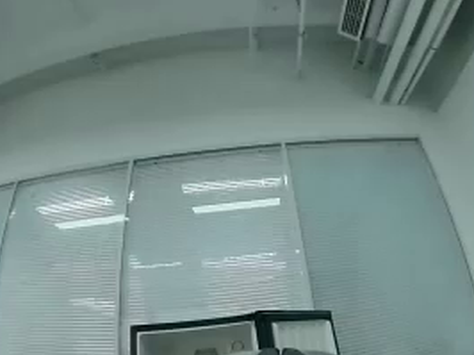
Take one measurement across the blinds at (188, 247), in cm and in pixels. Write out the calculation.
Physical span ≈ 111.0 cm
Endpoints: (123, 258), (299, 231)
Apparent span = √((299 - 123)² + (258 - 231)²) = 178 px
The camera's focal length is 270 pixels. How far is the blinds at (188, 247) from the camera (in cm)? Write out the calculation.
Distance = focal length × physical span / apparent span = 270 × 111.0 / 178 = 168.4 cm
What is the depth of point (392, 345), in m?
1.351
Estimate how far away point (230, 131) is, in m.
1.925
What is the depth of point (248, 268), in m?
1.526
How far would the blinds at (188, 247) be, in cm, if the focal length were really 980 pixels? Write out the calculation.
Distance = focal length × physical span / apparent span = 980 × 111.0 / 178 = 611.1 cm
